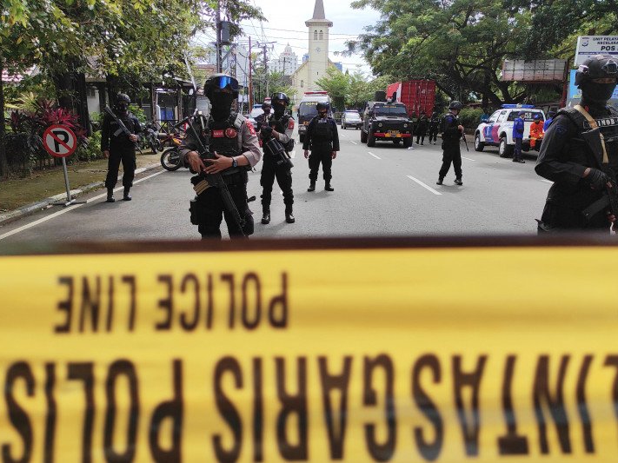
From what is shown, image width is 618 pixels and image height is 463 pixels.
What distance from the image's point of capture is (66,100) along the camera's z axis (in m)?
16.2

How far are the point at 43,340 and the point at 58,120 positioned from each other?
553 inches

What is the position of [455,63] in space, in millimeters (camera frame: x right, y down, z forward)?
(8956, -10281, 31793)

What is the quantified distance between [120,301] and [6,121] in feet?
46.9

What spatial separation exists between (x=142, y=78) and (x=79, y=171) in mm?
6448

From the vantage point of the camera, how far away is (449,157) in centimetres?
1068

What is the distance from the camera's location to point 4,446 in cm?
147

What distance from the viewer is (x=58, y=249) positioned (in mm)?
1608

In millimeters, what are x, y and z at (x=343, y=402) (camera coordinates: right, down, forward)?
(102, 504, 1528)

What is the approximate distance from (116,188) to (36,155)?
3564mm

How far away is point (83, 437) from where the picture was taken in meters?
1.48

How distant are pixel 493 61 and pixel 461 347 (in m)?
33.9

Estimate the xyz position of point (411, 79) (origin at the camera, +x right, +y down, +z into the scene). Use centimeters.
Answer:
(755, -1118, 3816)

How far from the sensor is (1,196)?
30.7 ft

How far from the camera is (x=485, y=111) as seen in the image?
34318 millimetres

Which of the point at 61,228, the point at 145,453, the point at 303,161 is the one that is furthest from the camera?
the point at 303,161

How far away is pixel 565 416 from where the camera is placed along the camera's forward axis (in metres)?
1.52

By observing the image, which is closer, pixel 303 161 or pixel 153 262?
pixel 153 262

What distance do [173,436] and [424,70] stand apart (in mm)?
34443

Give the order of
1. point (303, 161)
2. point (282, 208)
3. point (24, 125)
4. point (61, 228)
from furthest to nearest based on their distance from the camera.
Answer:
1. point (303, 161)
2. point (24, 125)
3. point (282, 208)
4. point (61, 228)

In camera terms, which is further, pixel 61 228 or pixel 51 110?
pixel 51 110

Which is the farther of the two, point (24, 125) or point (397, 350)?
point (24, 125)

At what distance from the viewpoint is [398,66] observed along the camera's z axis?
33.7 m
